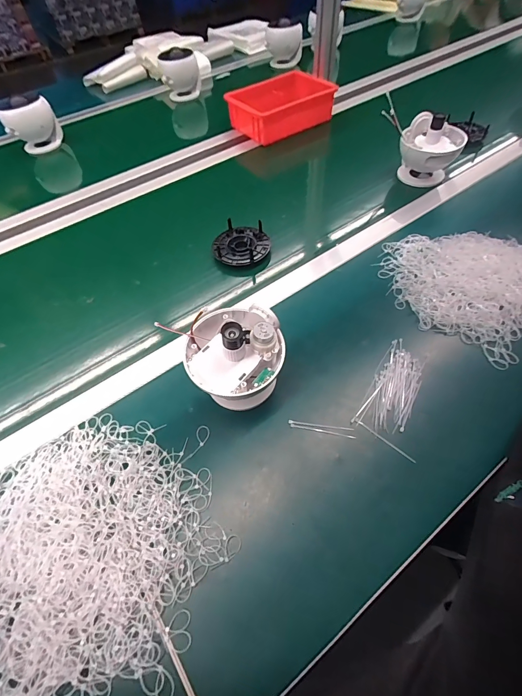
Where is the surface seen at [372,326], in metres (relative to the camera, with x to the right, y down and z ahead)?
(0.165, -0.032, 0.490)

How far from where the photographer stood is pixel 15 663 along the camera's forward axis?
0.949 ft

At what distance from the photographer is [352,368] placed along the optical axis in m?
0.448

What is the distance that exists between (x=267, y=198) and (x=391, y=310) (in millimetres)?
541

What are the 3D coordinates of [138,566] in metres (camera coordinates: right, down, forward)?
(-0.121, 0.216, 0.326)

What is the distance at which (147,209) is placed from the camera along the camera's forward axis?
759 mm

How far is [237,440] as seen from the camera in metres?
0.402

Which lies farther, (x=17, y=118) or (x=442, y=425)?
(x=17, y=118)

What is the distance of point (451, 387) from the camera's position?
422 millimetres

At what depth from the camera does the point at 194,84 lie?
0.961 m

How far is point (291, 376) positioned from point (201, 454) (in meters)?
0.152

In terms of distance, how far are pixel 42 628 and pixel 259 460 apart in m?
0.248

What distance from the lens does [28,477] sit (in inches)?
14.84

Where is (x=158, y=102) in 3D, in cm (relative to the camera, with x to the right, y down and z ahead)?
(-36.1, -86.6, 116.4)

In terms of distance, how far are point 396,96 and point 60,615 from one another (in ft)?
4.496

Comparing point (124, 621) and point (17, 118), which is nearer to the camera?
point (124, 621)

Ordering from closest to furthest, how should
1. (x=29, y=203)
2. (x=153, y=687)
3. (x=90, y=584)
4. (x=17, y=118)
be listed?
(x=153, y=687)
(x=90, y=584)
(x=17, y=118)
(x=29, y=203)

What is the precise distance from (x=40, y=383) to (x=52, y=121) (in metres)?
0.767

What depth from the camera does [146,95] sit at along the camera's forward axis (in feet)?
3.631

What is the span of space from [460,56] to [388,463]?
1.348 metres

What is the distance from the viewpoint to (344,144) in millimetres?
851

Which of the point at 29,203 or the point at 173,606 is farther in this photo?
the point at 29,203

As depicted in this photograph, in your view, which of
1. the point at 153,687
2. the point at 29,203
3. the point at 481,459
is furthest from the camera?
the point at 29,203
